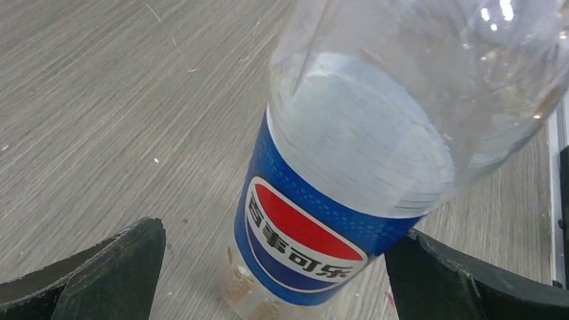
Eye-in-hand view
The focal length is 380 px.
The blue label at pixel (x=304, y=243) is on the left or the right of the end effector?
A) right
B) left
A) right
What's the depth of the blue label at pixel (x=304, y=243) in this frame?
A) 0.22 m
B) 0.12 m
B) 0.12 m
